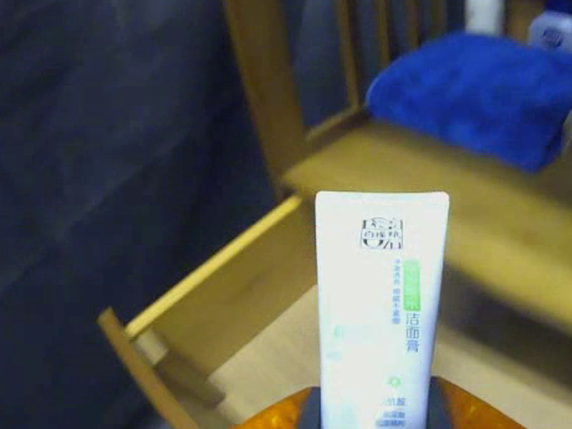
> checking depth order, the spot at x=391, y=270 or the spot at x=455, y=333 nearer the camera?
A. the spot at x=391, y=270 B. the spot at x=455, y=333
A
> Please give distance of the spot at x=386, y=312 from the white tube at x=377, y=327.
6 mm
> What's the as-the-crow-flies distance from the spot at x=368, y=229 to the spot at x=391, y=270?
15 mm
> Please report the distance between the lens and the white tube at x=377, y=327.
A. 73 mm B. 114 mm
B
